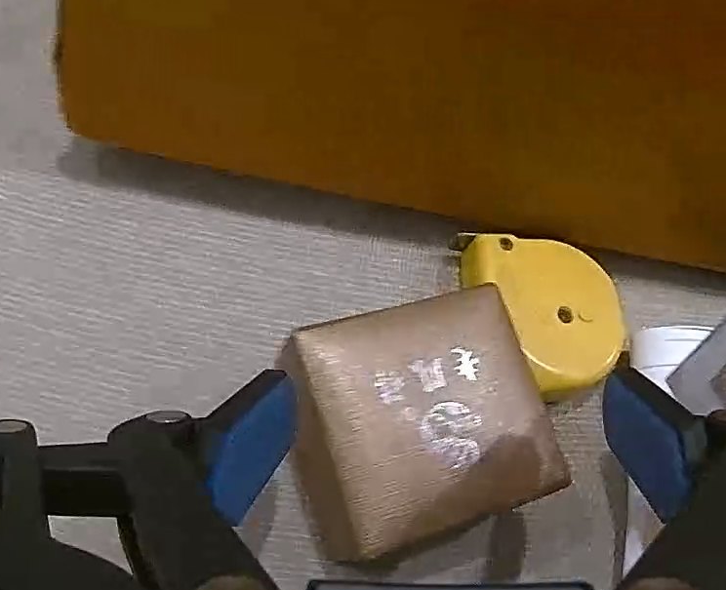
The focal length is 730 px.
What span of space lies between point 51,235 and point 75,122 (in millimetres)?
37

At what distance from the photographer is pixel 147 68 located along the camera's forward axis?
7.38 inches

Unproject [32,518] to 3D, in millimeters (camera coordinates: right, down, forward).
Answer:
(-38, 26, 76)

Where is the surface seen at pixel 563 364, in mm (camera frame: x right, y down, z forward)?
(56, 20, 200)

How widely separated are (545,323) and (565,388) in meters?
0.020

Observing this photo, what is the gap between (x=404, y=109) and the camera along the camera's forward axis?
7.72 inches

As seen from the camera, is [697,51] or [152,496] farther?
[697,51]

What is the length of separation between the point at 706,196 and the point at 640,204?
23 mm

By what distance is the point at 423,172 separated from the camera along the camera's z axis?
220 millimetres

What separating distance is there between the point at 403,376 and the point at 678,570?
0.117m

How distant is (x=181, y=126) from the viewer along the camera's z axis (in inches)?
8.19

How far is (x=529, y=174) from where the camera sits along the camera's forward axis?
0.217 meters

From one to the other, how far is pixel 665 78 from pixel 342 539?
0.478 feet

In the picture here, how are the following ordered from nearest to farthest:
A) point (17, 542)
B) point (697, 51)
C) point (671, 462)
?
point (17, 542), point (671, 462), point (697, 51)

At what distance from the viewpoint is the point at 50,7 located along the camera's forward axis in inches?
10.10

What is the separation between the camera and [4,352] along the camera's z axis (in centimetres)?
19.9

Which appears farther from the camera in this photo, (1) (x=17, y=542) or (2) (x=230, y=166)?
(2) (x=230, y=166)

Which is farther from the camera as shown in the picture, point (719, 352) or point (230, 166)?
point (230, 166)

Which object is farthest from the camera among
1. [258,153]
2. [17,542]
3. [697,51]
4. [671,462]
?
[258,153]

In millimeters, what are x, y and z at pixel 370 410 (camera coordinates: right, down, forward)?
(1, 28, 175)

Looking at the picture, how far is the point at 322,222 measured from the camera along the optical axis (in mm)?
242

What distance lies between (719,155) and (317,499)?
15.5cm

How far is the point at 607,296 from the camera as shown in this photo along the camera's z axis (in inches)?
8.47
